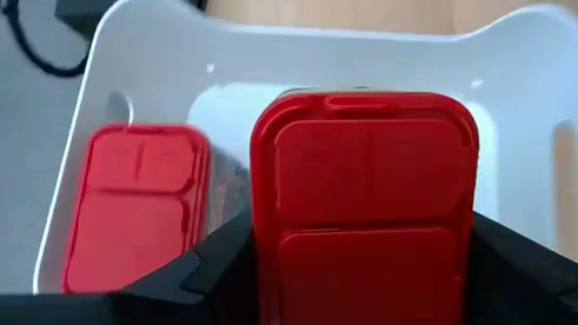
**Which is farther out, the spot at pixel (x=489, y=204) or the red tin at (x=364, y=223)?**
Looks like the spot at pixel (x=489, y=204).

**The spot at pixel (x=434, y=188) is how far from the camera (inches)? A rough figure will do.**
I'd estimate 3 inches.

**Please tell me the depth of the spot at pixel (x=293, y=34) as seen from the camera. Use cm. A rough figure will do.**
18 centimeters or so.

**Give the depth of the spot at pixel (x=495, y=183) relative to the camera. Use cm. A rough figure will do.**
19 centimeters from the camera.

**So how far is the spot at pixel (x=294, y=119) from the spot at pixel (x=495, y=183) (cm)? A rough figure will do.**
I get 16 centimeters.

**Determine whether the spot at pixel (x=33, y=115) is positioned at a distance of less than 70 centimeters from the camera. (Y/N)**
N

